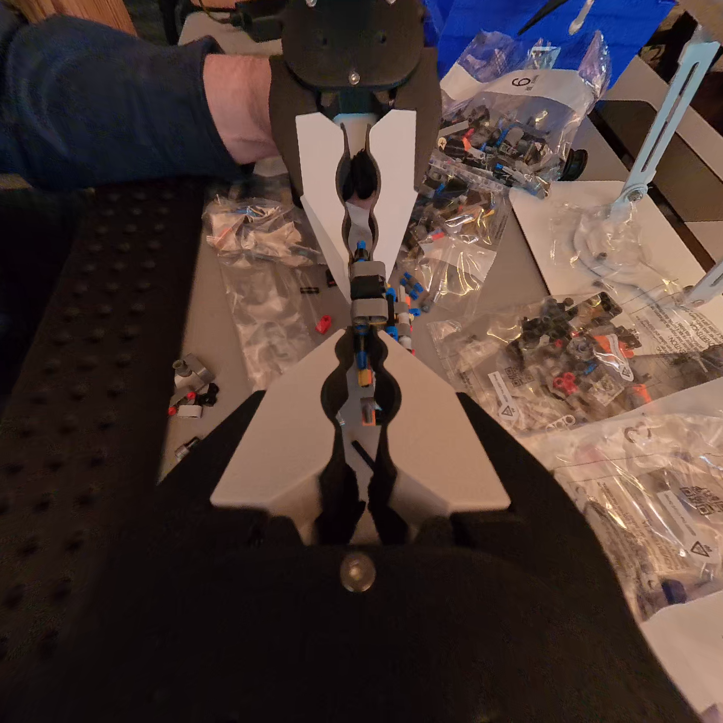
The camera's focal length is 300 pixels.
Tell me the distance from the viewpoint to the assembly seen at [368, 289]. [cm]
13.1cm
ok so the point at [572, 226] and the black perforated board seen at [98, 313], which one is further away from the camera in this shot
the point at [572, 226]
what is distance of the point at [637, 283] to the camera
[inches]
10.7in
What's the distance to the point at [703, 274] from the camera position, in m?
0.302m
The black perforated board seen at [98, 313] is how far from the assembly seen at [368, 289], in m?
0.223m
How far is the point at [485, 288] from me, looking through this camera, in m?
0.284m
